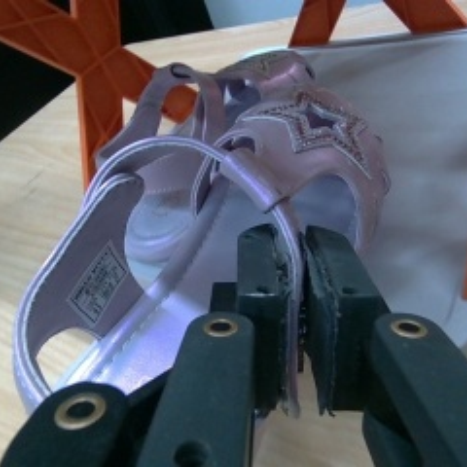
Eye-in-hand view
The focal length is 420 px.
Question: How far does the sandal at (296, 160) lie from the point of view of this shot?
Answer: The distance between the camera and the sandal at (296, 160) comes out to 130 mm.

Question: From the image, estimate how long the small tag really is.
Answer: End to end, the small tag spans about 25 mm.

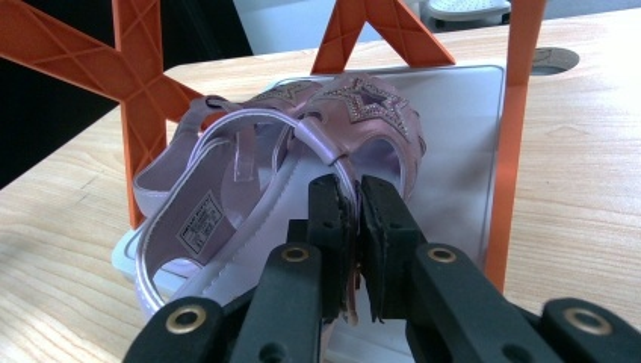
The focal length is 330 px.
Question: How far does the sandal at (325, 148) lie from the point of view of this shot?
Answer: The distance between the camera and the sandal at (325, 148) comes out to 103 mm.

